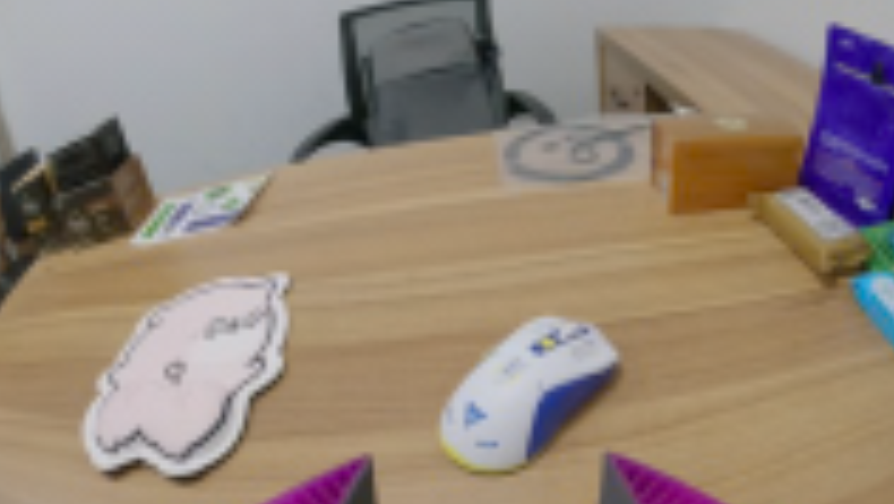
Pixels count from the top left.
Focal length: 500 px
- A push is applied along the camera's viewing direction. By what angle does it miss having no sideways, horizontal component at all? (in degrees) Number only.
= 56
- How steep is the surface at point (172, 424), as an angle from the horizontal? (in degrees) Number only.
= 3
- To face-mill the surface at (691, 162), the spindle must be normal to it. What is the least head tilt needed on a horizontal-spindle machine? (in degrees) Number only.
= 5
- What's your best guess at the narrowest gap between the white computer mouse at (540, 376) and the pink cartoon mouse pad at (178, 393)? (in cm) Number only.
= 14.4
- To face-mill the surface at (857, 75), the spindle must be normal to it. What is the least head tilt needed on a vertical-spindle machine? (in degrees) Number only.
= 79
